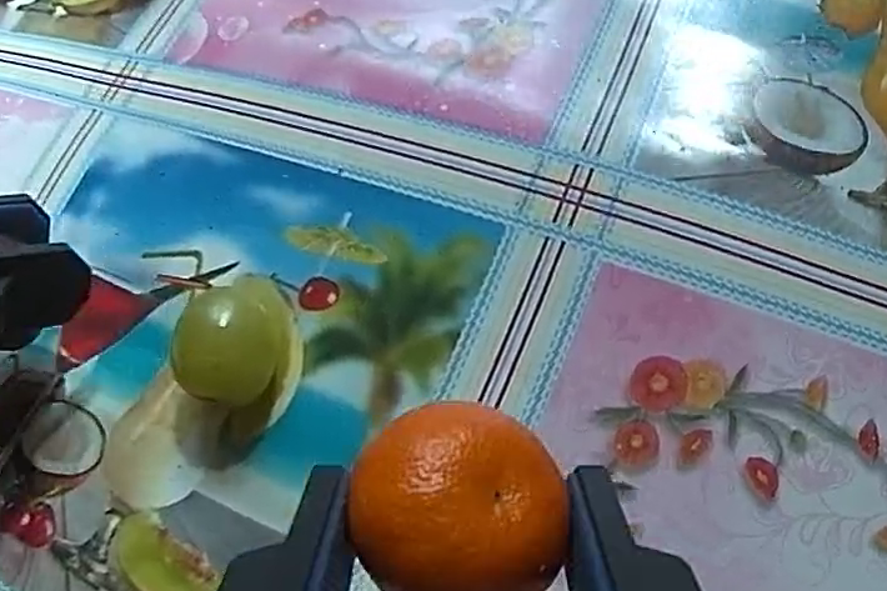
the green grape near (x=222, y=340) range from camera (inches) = 6.3
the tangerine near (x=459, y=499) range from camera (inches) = 4.2
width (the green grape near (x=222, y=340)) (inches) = 0.9
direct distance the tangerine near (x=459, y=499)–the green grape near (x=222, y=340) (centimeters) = 7.5
